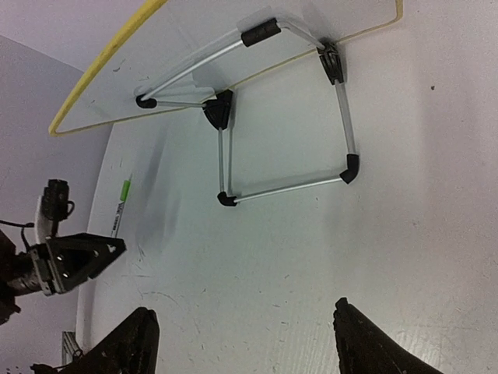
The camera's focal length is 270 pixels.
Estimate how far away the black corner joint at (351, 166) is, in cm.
23.4
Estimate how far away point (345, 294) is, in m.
0.198
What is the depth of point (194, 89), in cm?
27.3
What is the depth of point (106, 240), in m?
0.320
